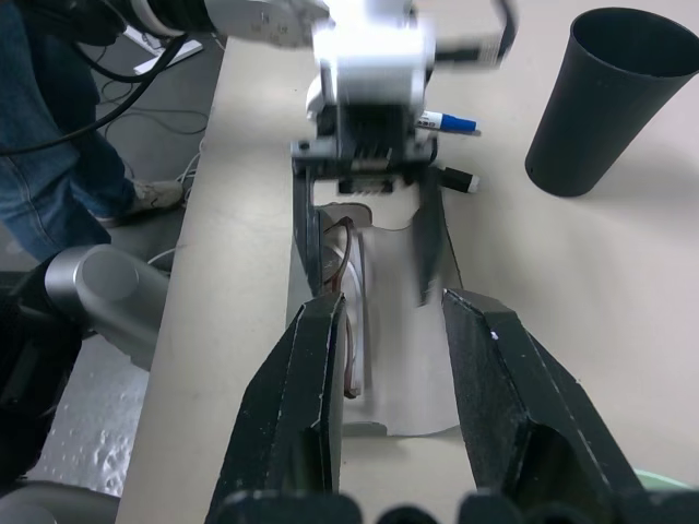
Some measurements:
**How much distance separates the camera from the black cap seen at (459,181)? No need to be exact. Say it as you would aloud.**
Three hundred thirty-six millimetres

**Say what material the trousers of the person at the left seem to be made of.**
Blue denim

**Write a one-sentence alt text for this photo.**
Two robot grippers meet over a grey case holding a pair of glasses on a pale table, with markers and a black cup nearby.

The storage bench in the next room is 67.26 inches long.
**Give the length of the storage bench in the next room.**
The storage bench in the next room is 67.26 inches long.

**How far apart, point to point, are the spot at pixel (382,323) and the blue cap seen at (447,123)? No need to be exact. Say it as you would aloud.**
Two hundred four millimetres

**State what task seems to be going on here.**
Handling glasses in a case

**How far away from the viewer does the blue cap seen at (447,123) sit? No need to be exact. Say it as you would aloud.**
Three hundred seventy-eight millimetres

